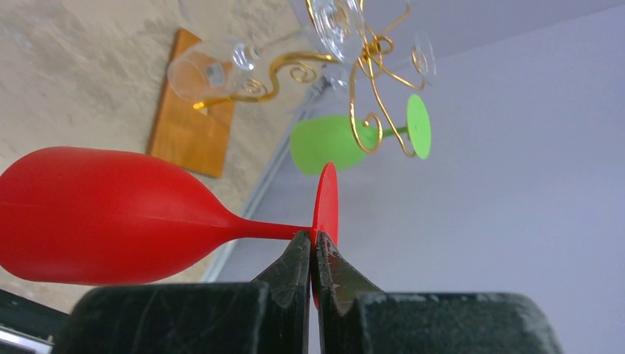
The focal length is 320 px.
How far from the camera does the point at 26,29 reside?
0.362 meters

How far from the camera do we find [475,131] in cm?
51.8

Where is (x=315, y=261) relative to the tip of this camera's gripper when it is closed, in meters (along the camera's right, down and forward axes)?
(0.001, 0.001, -0.040)

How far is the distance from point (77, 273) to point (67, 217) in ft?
0.105

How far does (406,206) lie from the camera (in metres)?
0.492

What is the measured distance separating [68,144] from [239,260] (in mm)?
315

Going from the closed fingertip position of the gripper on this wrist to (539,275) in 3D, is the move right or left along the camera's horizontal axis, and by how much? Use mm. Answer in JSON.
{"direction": "right", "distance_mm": 241}

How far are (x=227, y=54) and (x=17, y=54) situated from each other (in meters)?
0.257

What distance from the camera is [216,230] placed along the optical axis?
15.3 cm

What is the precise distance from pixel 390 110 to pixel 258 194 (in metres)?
0.325

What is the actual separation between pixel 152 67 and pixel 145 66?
10 millimetres

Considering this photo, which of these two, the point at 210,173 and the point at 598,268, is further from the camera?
the point at 210,173

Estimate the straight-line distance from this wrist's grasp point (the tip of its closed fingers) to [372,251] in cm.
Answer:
34.2

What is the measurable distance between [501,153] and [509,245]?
15.3 cm

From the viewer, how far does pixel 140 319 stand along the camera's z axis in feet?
0.101

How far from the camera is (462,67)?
0.633m

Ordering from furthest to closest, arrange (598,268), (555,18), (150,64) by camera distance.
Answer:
1. (555,18)
2. (150,64)
3. (598,268)

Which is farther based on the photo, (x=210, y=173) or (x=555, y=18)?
(x=555, y=18)

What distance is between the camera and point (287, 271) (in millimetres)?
92

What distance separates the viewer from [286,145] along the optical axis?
0.705 metres

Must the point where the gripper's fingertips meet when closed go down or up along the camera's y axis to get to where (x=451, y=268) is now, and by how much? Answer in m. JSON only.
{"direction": "down", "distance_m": 0.082}

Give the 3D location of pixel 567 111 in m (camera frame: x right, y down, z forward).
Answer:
(0.358, -0.100, 0.454)

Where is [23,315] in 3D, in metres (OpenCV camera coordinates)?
(-0.326, 0.148, 0.351)

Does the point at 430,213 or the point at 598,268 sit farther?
the point at 430,213

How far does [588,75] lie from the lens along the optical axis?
477 millimetres

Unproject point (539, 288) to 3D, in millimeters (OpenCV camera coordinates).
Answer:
(235, 114, 335)

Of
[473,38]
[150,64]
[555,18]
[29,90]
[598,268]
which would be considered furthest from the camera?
[473,38]
